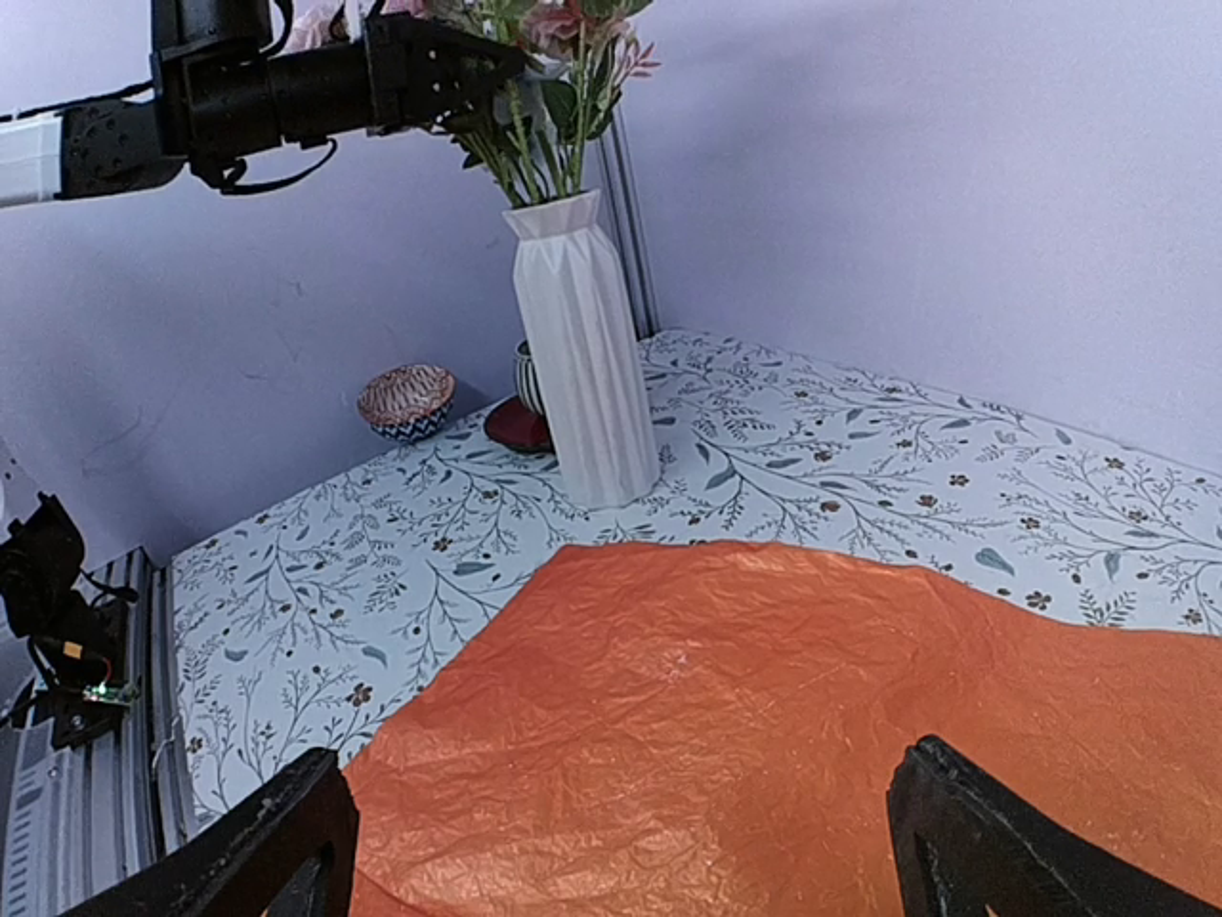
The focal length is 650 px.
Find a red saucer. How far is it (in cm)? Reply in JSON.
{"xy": [510, 425], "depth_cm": 66.0}
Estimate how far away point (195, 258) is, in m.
0.575
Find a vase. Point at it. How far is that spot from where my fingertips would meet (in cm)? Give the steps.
Where the fingertips would meet: pixel (622, 788), depth ≈ 9.3 cm
Vase: pixel (569, 285), depth ≈ 43.4 cm
Forward = object depth − fingertip depth = 43.4 − 9.3 = 34.1 cm
Right of the fingertips ≈ -3.2 cm
Down from the fingertips ≈ -16.8 cm
Straight-line distance = √(forward² + right² + down²) = √(34.1² + (-3.2)² + (-16.8)²) = 38.1 cm
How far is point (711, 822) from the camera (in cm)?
25.3
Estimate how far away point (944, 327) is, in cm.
55.7
